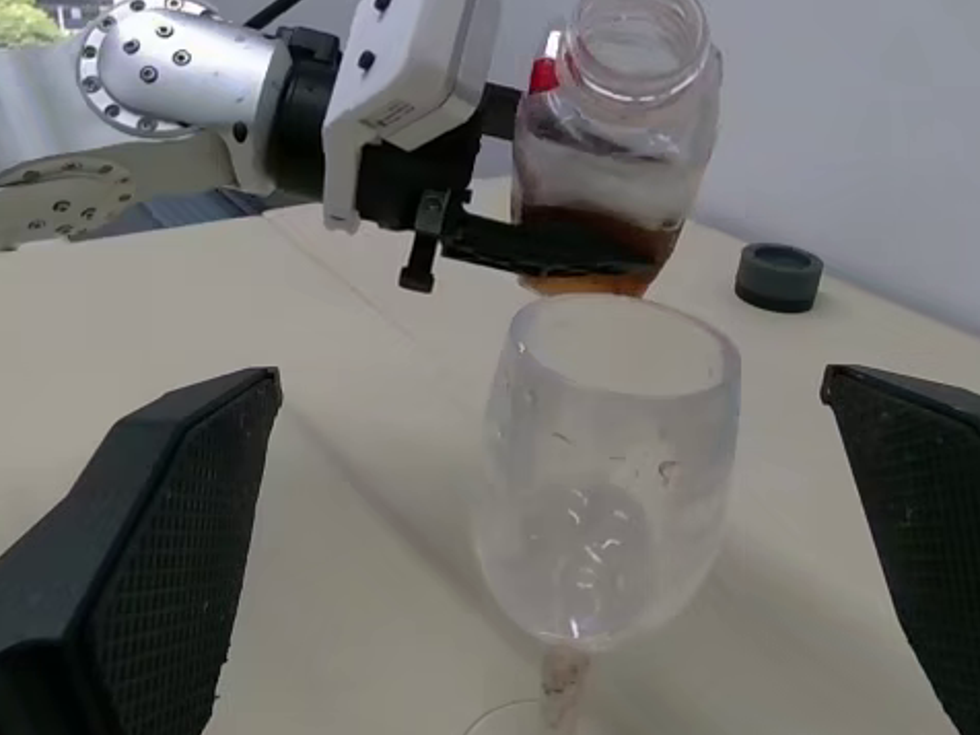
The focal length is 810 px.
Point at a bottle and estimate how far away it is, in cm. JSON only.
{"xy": [616, 122], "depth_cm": 23.1}
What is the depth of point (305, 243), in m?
0.698
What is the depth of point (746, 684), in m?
0.319
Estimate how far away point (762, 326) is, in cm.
61.0
